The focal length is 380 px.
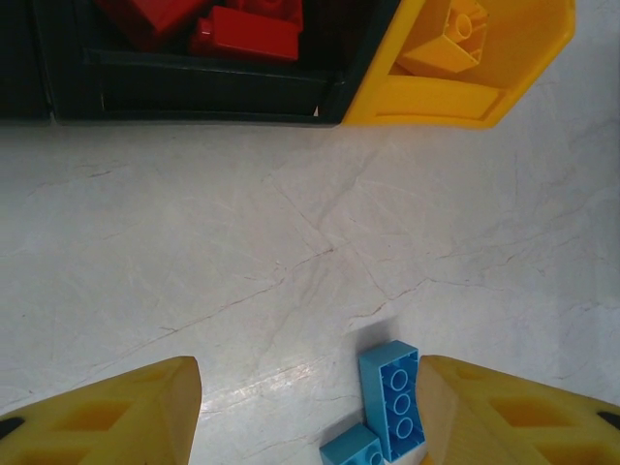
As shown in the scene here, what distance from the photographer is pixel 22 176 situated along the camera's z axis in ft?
0.499

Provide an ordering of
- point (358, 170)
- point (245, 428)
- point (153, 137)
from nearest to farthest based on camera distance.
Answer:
point (153, 137) → point (245, 428) → point (358, 170)

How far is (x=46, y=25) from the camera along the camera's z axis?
0.348 feet

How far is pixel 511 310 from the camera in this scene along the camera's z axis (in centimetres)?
31.4

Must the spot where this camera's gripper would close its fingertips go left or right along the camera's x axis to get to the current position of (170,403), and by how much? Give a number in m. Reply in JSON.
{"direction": "left", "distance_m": 0.027}

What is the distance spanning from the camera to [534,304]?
33.1 centimetres

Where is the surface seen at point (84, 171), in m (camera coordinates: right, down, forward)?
(-0.095, -0.027, 0.163)

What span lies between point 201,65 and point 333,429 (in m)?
0.213

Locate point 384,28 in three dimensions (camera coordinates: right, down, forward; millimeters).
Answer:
(32, -82, 151)

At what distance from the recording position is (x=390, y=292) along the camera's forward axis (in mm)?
249

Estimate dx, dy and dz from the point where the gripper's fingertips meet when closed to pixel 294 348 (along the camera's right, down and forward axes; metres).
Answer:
(-0.007, 0.030, 0.124)

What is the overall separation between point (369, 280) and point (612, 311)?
33.4cm

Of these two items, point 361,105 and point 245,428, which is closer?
point 361,105

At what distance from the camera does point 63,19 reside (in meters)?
0.107

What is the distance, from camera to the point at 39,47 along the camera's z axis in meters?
0.110

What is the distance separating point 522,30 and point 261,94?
0.538ft

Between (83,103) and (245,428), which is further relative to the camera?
(245,428)

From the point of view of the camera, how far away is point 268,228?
0.205 m

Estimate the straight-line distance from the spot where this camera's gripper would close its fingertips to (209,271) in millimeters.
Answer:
111

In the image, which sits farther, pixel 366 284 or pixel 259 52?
pixel 366 284

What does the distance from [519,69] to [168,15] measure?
7.57 inches

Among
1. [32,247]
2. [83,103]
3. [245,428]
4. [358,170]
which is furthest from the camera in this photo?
[358,170]

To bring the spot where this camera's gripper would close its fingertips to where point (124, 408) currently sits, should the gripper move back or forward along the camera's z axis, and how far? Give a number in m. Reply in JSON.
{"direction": "back", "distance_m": 0.025}

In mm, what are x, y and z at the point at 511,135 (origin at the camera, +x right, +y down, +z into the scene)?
(167, -79, 304)

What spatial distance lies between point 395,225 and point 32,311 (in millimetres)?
200

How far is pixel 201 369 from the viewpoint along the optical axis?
7.54 inches
